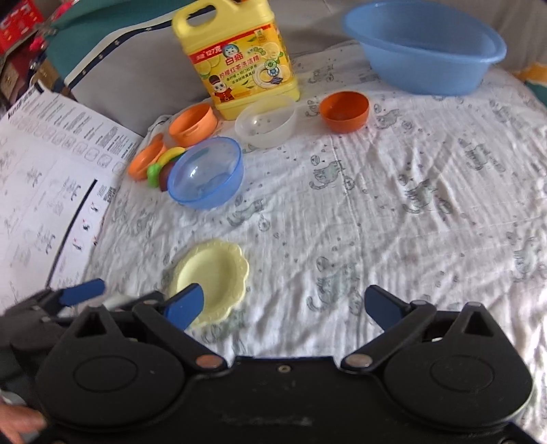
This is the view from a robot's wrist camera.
the spot at pixel (123,190) or the spot at pixel (255,399) farther away: The spot at pixel (123,190)
depth margin the spot at pixel (124,99) over the spot at pixel (451,108): 25.0 centimeters
farther target (the spot at pixel (471,287), the spot at pixel (322,120)): The spot at pixel (322,120)
the spot at pixel (92,112) depth (from camera): 52.9 centimeters
